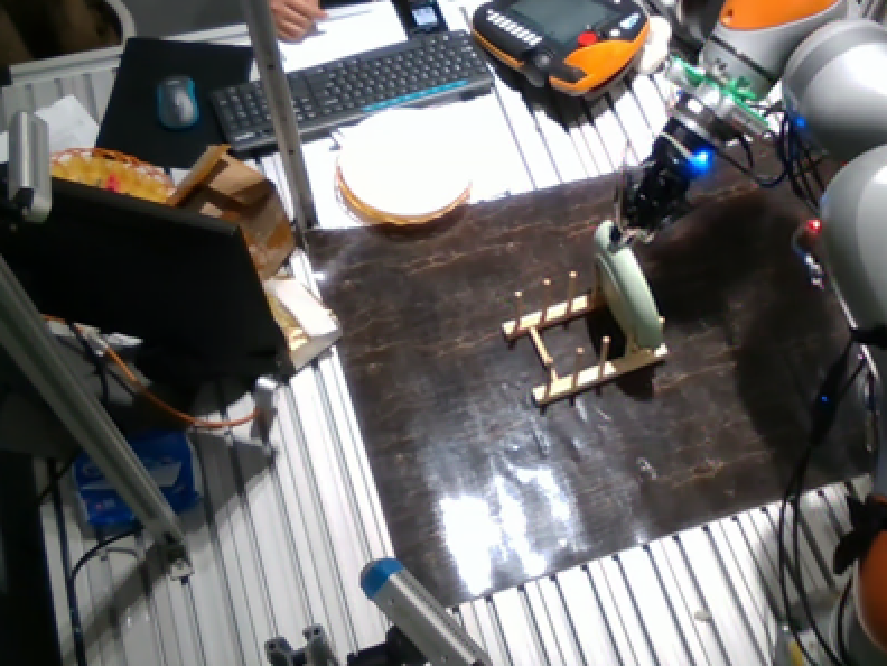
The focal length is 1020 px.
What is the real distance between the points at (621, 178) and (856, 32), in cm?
34.4
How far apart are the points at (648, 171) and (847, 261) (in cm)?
40.4
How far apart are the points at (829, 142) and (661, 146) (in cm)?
26.5
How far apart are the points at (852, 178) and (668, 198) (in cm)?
39.8
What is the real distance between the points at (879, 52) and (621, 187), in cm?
37.0
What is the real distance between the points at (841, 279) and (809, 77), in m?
0.24
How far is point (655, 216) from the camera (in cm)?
133.2
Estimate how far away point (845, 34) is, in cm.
106.8
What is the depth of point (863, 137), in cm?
105.0
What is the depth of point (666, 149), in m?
1.27
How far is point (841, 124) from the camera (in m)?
1.05
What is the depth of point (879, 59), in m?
1.04
